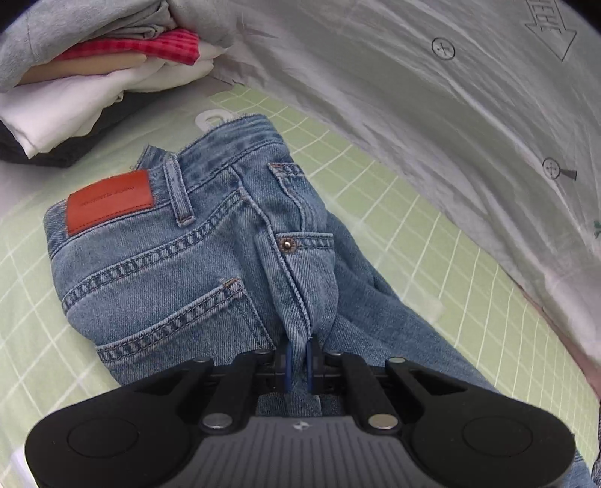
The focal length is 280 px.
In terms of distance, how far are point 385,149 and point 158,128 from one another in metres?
0.295

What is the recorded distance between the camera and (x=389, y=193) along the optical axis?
32.8cm

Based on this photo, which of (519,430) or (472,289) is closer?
(519,430)

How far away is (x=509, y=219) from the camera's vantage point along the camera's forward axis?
0.299 meters

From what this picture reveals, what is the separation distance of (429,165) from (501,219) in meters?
0.123

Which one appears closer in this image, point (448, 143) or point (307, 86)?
point (448, 143)

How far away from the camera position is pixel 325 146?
0.337 meters

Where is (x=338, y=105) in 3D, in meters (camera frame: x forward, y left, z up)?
(0.339, -0.052, 0.241)

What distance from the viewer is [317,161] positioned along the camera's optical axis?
31.8 cm

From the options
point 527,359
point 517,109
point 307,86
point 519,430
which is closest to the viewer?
point 519,430

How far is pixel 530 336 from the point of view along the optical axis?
0.293 metres

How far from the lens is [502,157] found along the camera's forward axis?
0.836 feet

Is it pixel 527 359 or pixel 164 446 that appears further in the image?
pixel 527 359

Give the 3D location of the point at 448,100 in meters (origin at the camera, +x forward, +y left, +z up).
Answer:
(0.250, -0.173, 0.209)

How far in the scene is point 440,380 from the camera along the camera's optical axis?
0.078 meters

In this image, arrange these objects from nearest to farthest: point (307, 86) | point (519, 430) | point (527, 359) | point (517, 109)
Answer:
point (519, 430)
point (517, 109)
point (527, 359)
point (307, 86)

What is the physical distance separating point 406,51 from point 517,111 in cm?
14.5

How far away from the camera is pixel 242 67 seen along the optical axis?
359mm

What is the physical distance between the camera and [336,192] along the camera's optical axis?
29.8 centimetres

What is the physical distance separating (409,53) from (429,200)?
19.9cm

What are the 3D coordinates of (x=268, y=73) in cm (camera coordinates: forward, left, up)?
(35.1, 5.0, 31.5)

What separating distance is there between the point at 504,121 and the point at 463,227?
159mm

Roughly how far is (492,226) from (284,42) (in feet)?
1.296
